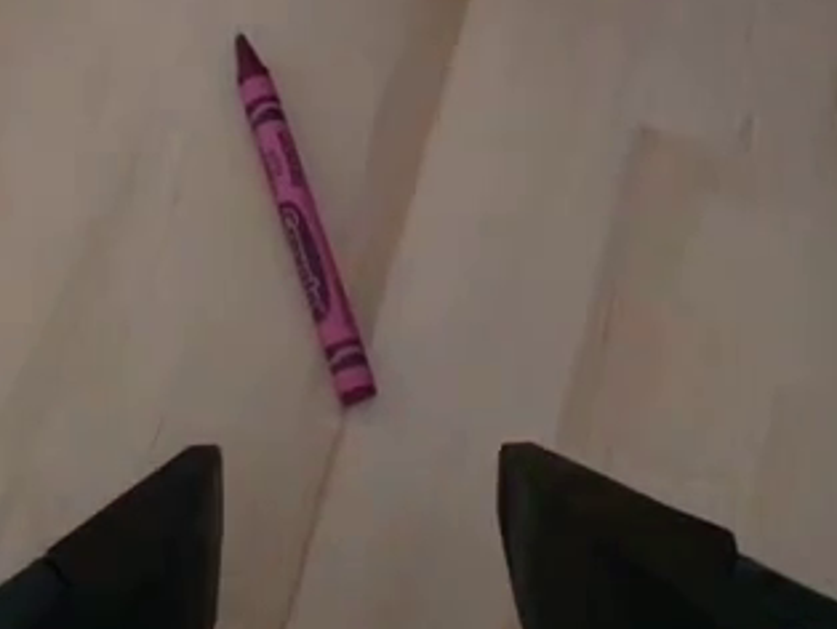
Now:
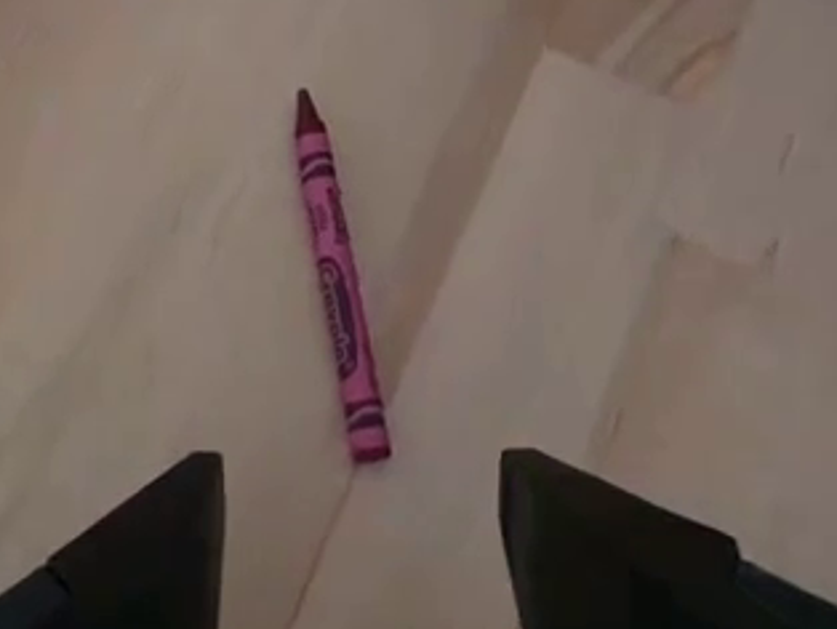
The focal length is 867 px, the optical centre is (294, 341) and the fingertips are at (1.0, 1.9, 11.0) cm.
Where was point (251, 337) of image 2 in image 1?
[221, 295]
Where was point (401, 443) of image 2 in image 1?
[386, 381]
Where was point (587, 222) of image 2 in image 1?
[551, 126]
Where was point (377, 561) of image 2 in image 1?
[377, 502]
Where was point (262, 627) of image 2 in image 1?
[272, 582]
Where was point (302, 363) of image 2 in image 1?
[276, 314]
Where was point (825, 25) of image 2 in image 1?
out of view
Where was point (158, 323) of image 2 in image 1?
[126, 296]
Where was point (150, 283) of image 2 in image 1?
[113, 257]
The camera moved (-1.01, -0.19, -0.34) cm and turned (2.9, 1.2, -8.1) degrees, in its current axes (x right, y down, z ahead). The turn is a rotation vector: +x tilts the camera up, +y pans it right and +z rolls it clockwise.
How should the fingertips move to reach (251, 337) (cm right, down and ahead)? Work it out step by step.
In image 1: (221, 295)
Lens distortion: small
Corrected for the turn = (221, 295) rotated by (-2.9, -1.2, 8.1) degrees = (207, 328)
Parallax in x = 207 - 251 = -44 px
Pixels from centre = 207 - 294 = -87 px
Depth = (focal length · move right - pixels from centre · move ahead) / parallax = (867 · (-1.01) - (-87) · (-0.34)) / (-44) = (-875.67 - 29.58) / (-44) = -905.25 / (-44) = 20.6 cm
Right of the camera = (x - centre x) · depth / focal length = (251 - 294) · 20.6 / 867 = -1.0 cm
Down from the camera = (y - centre y) · depth / focal length = (337 - 341) · 20.6 / 867 = -0.1 cm
From the fingertips = (right, down, depth) - fingertips = (-1.0, -0.1, 20.6) - (1.0, 1.9, 11.0) = (-2.0, -2.0, 9.6) cm
Would closing now pinch that exact spot? no
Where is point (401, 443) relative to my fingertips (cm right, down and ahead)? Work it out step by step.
In image 1: (386, 381)
Lens distortion: small
Corrected for the turn = (386, 381) rotated by (-2.9, -1.2, 8.1) degrees = (358, 436)
Parallax in x = 358 - 401 = -43 px
Pixels from centre = 358 - 294 = 64 px
Depth = (focal length · move right - pixels from centre · move ahead) / parallax = (867 · (-1.01) - 64 · (-0.34)) / (-43) = (-875.67 - (-21.76)) / (-43) = -853.91 / (-43) = 19.9 cm
Right of the camera = (x - centre x) · depth / focal length = (401 - 294) · 19.9 / 867 = 2.5 cm
Down from the camera = (y - centre y) · depth / focal length = (443 - 341) · 19.9 / 867 = 2.3 cm
From the fingertips = (right, down, depth) - fingertips = (2.5, 2.3, 19.9) - (1.0, 1.9, 11.0) = (1.5, 0.4, 8.9) cm
Would closing now pinch that exact spot? no
